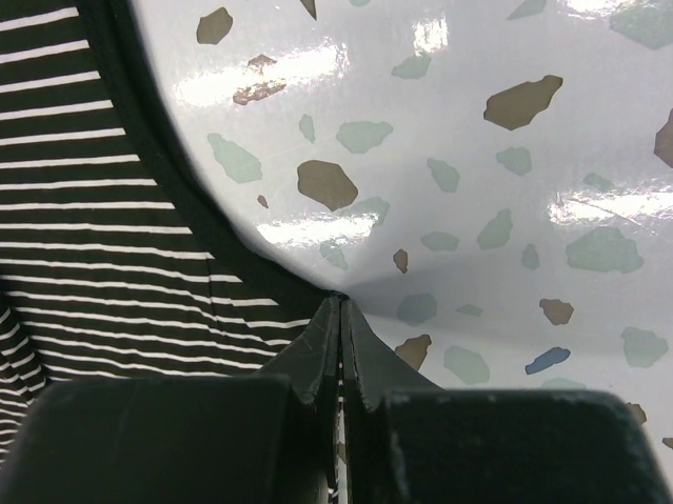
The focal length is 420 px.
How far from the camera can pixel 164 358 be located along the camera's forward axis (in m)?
0.195

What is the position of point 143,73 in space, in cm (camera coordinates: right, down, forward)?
(-6.6, -6.1, 14.2)

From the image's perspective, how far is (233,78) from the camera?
132mm

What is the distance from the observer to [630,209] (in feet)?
0.365

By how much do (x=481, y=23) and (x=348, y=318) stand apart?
0.086m

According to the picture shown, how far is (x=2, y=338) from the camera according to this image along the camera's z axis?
213mm

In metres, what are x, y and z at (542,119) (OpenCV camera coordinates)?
(0.055, -0.035, 0.109)

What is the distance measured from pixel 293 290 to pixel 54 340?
0.149 m

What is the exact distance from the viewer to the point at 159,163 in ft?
0.491

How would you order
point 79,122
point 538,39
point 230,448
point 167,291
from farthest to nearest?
point 167,291 → point 79,122 → point 538,39 → point 230,448

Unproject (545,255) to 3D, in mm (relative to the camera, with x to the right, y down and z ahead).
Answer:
(63, 1, 123)

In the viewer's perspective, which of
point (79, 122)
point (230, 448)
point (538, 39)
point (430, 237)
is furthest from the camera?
point (79, 122)

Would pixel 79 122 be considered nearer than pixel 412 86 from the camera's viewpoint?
No

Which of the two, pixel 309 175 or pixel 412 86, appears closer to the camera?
pixel 412 86

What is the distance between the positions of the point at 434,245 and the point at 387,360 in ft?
0.185

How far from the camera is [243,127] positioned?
0.454 ft

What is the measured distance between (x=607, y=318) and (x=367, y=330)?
0.254ft

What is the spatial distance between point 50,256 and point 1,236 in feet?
0.088

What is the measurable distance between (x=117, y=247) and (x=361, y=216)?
108 mm

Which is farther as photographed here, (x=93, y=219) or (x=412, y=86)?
(x=93, y=219)

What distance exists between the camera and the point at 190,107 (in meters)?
0.142

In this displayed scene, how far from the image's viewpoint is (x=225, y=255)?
157mm

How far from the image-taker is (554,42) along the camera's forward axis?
0.334ft
